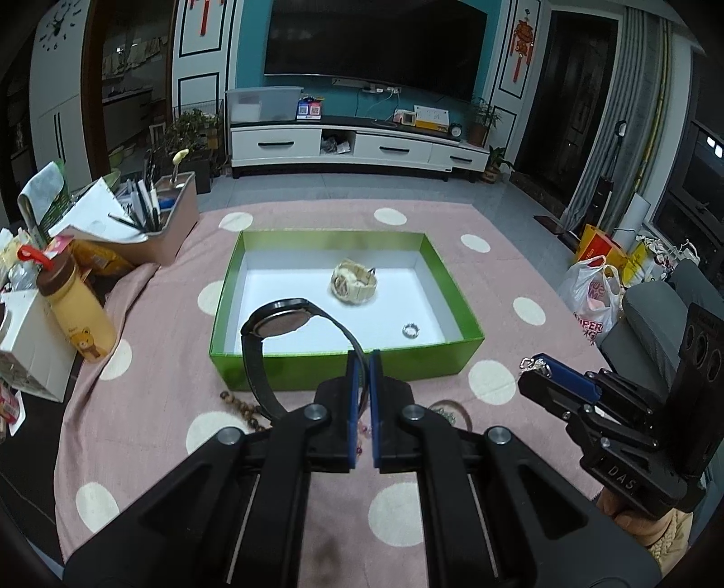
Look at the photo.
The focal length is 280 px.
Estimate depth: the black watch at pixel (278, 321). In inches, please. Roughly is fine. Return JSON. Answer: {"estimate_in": 5}
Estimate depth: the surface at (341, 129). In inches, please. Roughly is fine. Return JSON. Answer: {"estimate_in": 64}
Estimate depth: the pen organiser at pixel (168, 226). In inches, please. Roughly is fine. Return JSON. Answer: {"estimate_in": 14}
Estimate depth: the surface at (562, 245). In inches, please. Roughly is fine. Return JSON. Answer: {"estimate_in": 67}
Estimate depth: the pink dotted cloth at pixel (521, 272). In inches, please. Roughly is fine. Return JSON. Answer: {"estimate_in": 20}
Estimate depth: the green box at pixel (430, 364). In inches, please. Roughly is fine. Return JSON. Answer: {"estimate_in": 11}
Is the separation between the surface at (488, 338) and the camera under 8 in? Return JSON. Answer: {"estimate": false}
